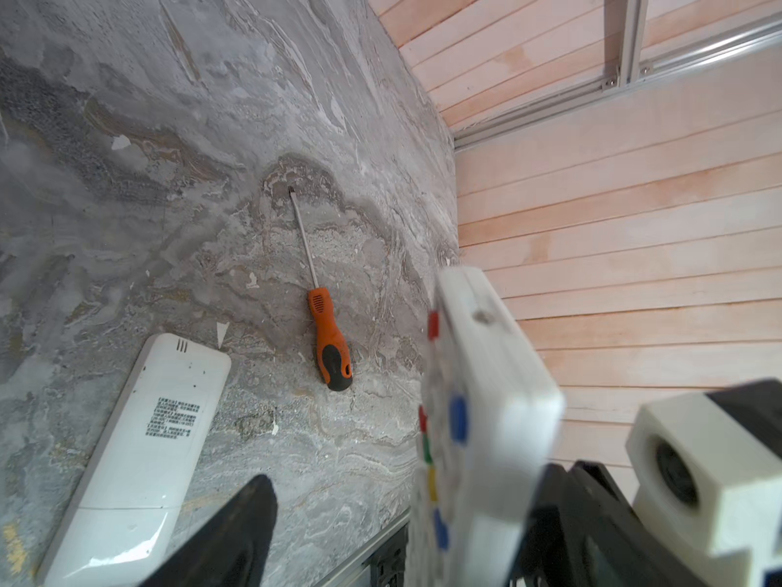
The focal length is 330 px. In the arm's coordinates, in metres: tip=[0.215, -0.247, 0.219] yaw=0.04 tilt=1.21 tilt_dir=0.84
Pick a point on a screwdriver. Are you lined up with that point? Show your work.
Screwdriver: at (334, 361)
Spot straight below the gripper: (105, 450)
Gap right in the image ≈ 0.163 m
Gap up in the image ≈ 0.059 m
Image right, in the arm's axes = (cos(yaw), sin(yaw)) = (cos(0.04), sin(0.04)) = (0.999, 0.040)
Image up, in the arm's axes = (-sin(yaw), cos(yaw)) = (-0.040, 0.999)
Move = gap right * image right + gap up * image up = 0.163 * (0.999, 0.040) + 0.059 * (-0.040, 0.999) = (0.160, 0.065) m
Target = tip + move = (0.215, -0.247) + (0.160, 0.065) = (0.375, -0.182) m
Length of the move = sqrt(0.160^2 + 0.065^2) = 0.173 m
Lined up (within 0.02 m)? 0.173 >= 0.02, so no
